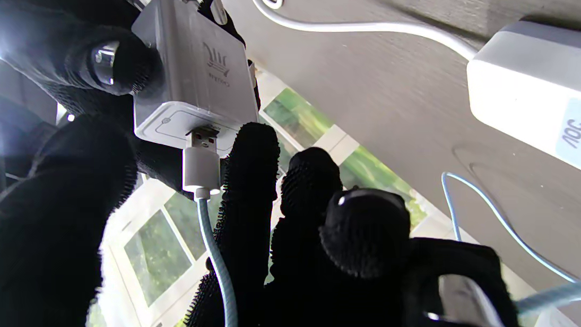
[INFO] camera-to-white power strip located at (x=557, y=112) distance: 116 millimeters
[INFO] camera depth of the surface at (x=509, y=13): 138 millimeters
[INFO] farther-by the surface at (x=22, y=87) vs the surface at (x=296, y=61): 2614 millimeters
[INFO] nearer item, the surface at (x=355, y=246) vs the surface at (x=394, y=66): The surface at (x=355, y=246)
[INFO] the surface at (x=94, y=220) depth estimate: 63 millimeters
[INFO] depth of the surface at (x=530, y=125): 134 millimeters
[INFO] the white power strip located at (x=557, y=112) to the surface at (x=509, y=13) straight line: 55 millimeters
